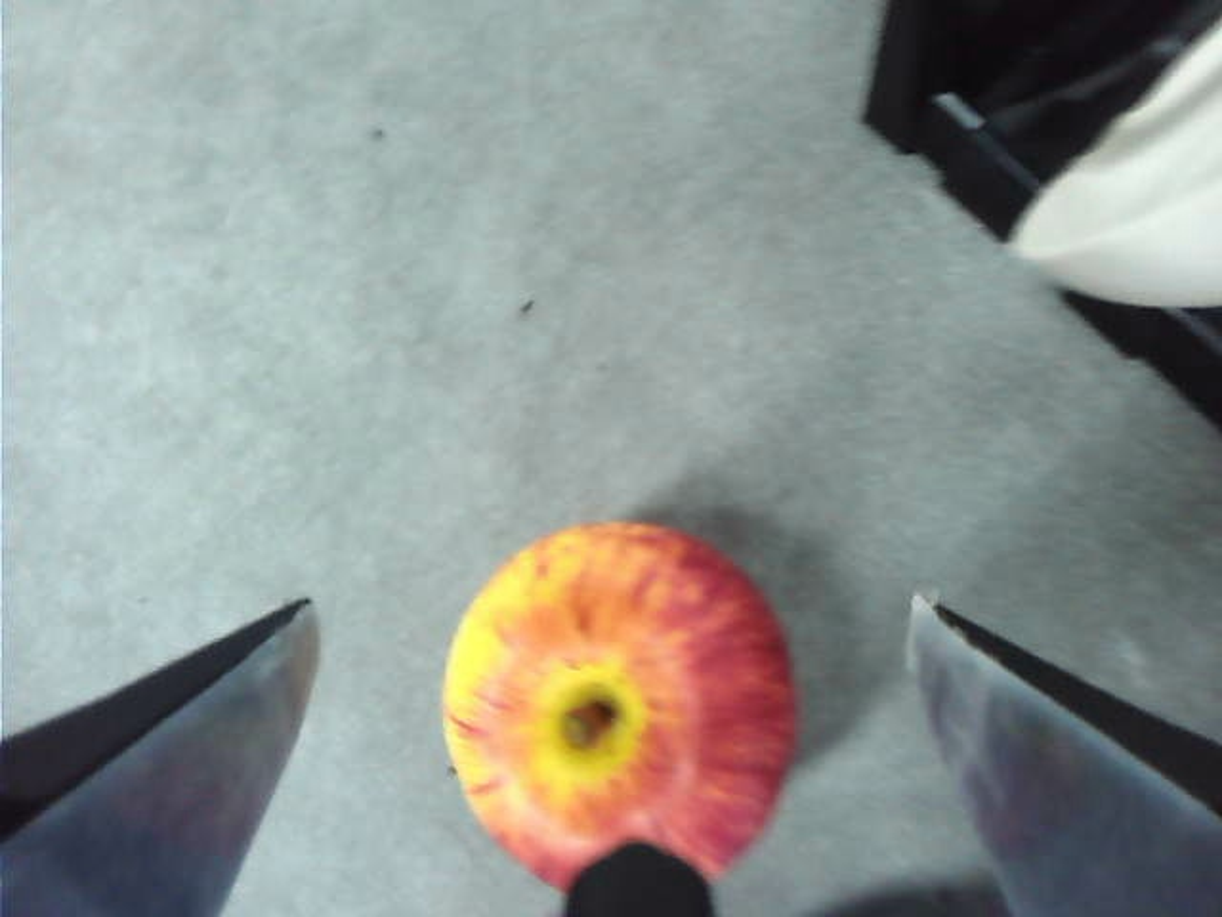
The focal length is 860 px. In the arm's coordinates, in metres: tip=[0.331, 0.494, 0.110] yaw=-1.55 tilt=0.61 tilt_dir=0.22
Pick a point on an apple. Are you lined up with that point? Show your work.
Apple: pixel (623, 696)
Where the gripper would land if lowered straight down: (641, 627)
Offset right in the picture ~ -0.003 m
Offset up in the picture ~ -0.012 m
Picture right, in the arm's axes = (cos(yaw), sin(yaw)) = (cos(-1.55), sin(-1.55)) = (0.021, -1.000)
Picture up, in the arm's axes = (-sin(yaw), cos(yaw)) = (1.000, 0.021)
Move = offset right * picture right + offset up * picture up = -0.003 * (0.021, -1.000) + (-0.012) * (1.000, 0.021) = (-0.012, 0.003) m
Target = tip + move = (0.331, 0.494) + (-0.012, 0.003) = (0.319, 0.497) m
Length of the move = sqrt((-0.012)**2 + 0.003**2) = 0.012 m
Lined up (within 0.02 m)? 0.012 < 0.02, so yes
